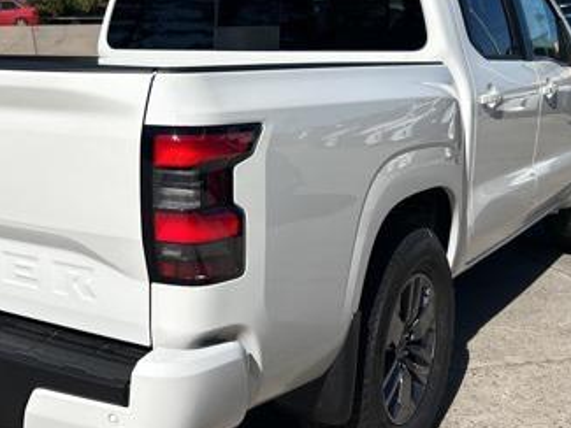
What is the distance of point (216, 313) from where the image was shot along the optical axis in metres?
2.11

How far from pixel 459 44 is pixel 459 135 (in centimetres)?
40

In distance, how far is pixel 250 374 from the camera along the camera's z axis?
2.25m

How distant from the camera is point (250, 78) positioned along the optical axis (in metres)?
2.20

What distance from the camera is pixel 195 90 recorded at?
6.64ft

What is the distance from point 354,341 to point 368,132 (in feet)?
2.08

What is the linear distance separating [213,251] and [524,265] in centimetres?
420

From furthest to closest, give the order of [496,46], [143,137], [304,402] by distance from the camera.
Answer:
[496,46], [304,402], [143,137]

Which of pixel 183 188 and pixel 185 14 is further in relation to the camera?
pixel 185 14

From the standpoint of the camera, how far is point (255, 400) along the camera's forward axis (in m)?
2.32

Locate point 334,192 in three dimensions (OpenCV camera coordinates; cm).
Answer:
(13, -6, 245)

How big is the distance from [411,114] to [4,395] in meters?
1.54

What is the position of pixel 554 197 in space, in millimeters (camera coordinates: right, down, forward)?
(1459, -95, 4963)

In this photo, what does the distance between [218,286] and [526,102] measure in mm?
2462

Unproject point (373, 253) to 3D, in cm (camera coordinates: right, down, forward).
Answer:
(28, 13, 292)

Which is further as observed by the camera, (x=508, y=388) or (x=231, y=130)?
(x=508, y=388)

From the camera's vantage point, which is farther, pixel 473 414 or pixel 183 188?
pixel 473 414

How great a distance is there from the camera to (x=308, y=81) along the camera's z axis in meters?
2.41

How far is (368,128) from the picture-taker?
2.62m

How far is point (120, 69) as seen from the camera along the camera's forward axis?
2081 millimetres

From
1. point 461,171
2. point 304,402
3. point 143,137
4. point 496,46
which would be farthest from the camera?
point 496,46

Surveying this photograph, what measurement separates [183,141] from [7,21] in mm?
38091

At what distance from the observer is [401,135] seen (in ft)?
9.27
